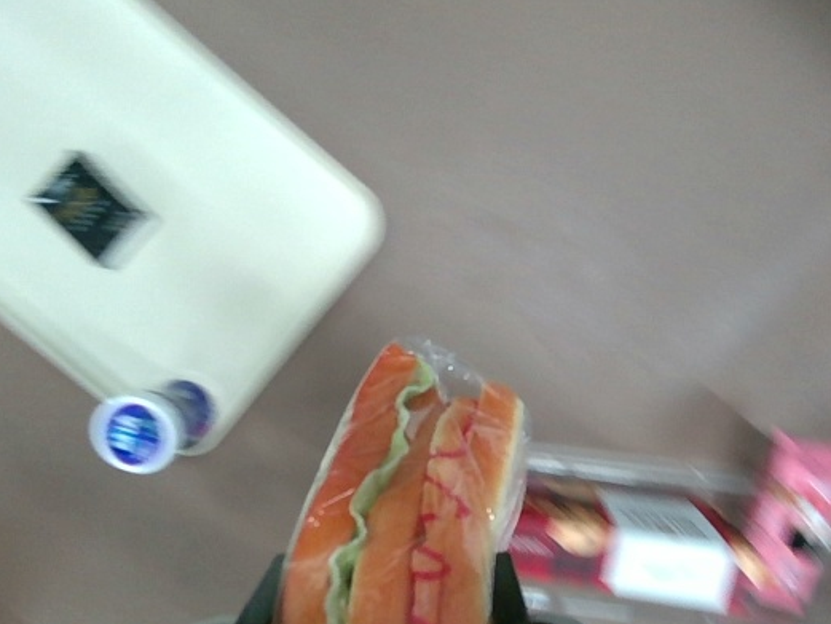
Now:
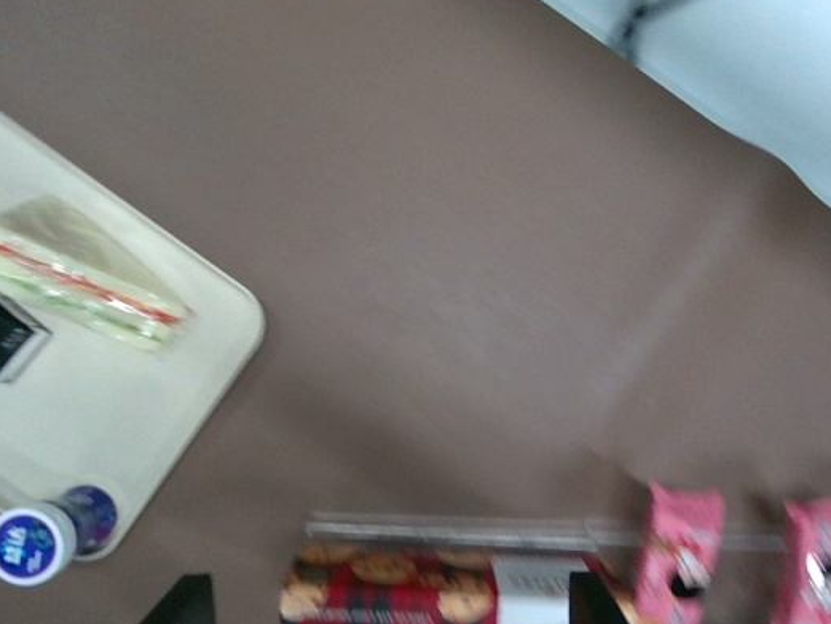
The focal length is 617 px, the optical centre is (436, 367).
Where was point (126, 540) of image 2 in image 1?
[227, 440]
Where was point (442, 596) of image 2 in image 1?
[556, 525]
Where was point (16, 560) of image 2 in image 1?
[128, 448]
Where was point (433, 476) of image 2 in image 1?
[539, 402]
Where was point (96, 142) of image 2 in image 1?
[211, 14]
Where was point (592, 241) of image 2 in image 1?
[741, 164]
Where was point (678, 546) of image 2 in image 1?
[801, 499]
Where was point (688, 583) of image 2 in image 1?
[810, 538]
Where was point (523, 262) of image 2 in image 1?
[662, 181]
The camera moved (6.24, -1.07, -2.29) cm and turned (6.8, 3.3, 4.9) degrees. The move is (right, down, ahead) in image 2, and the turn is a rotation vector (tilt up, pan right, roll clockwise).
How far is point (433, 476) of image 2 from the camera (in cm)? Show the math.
Match in image 1: (539, 402)
Lens distortion: small
With the camera's turn undone = (539, 402) rotated by (-6.8, -3.3, -4.9) degrees = (510, 468)
Parallax in x = 510 - 433 = 77 px
Pixels from centre = 510 - 436 = 74 px
Depth = (focal length * move right - pixels from centre * move ahead) / parallax = (617 * 6.24 - 74 * (-2.29)) / 77 = (3850.08 - (-169.46)) / 77 = 4019.54 / 77 = 52.2 cm
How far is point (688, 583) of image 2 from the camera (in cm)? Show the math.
Match in image 1: (810, 538)
Lens distortion: small
With the camera's turn undone = (810, 538) rotated by (-6.8, -3.3, -4.9) degrees = (792, 581)
Parallax in x = 792 - 688 = 104 px
Pixels from centre = 792 - 436 = 356 px
Depth = (focal length * move right - pixels from centre * move ahead) / parallax = (617 * 6.24 - 356 * (-2.29)) / 104 = (3850.08 - (-815.24)) / 104 = 4665.32 / 104 = 44.9 cm
